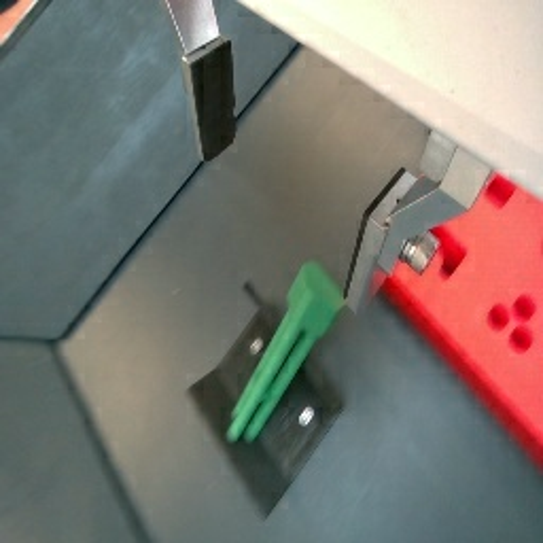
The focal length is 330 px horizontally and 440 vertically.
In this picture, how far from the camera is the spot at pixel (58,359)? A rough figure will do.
Approx. 42 centimeters
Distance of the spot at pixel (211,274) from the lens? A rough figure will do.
Approx. 40 centimeters
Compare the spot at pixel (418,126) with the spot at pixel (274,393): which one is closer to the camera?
The spot at pixel (274,393)
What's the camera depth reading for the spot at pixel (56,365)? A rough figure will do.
Approx. 42 centimeters
